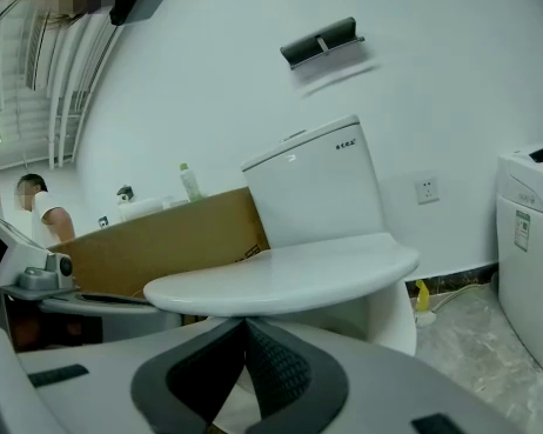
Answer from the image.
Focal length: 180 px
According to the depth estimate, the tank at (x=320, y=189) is 456mm from the camera.
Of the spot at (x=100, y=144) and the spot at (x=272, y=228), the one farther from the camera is the spot at (x=100, y=144).
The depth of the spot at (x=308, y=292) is 97mm.
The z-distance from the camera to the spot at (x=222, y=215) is 465mm.
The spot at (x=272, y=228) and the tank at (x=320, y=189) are 189mm apart.
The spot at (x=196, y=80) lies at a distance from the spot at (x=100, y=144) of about 1707mm.
